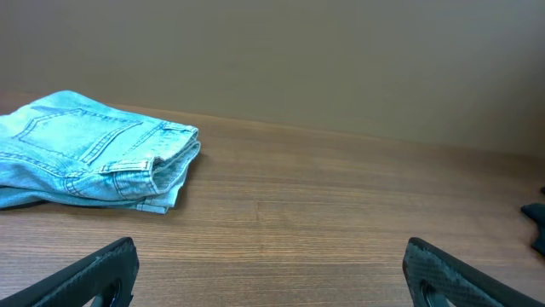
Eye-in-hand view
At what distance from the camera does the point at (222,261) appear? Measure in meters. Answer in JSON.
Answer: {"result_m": 0.291}
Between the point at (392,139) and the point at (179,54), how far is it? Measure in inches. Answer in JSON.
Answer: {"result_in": 21.0}
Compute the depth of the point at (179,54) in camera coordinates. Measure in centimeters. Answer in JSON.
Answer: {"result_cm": 52.6}
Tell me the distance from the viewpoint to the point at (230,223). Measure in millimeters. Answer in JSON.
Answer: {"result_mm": 340}
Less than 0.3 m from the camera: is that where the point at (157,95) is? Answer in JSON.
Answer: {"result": false}
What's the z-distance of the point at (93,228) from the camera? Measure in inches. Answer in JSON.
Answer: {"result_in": 11.5}
